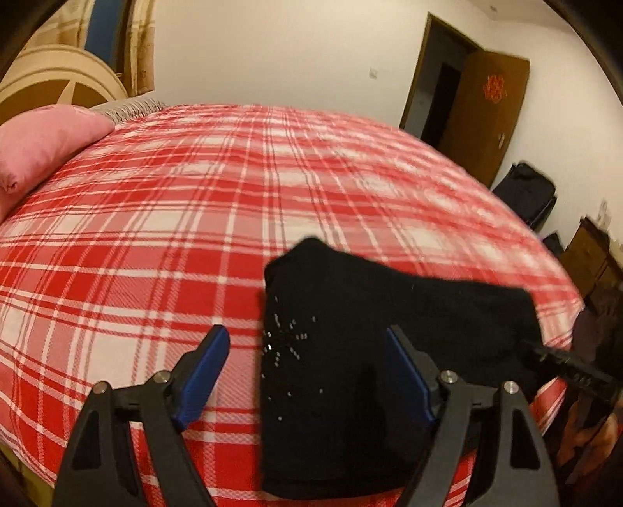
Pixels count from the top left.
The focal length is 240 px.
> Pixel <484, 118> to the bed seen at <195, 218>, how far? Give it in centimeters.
Straight line: 304 centimeters.
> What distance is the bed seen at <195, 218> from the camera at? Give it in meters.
0.25 meters or so.
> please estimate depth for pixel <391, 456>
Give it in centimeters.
About 10 centimeters.
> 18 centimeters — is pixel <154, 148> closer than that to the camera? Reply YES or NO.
NO
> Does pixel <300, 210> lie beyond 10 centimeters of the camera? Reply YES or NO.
YES
